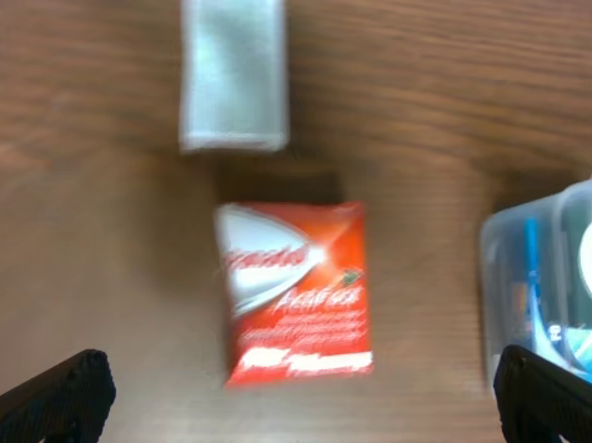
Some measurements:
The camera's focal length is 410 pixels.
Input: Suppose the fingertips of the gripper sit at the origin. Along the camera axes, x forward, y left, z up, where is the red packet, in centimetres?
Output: (9.4, 0.1, 2.5)
